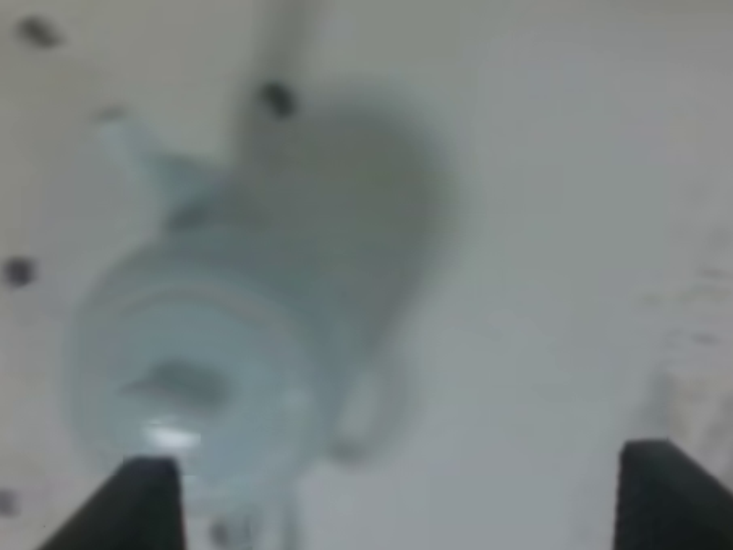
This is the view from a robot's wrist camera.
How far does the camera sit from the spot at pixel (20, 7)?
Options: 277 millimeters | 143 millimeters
277 millimeters
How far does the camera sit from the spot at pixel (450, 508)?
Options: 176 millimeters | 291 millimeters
291 millimeters
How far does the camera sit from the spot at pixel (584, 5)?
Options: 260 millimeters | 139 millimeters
260 millimeters
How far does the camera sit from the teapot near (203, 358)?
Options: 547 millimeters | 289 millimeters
289 millimeters
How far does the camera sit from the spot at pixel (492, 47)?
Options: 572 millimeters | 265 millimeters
265 millimeters
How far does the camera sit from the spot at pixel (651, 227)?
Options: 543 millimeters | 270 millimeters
270 millimeters
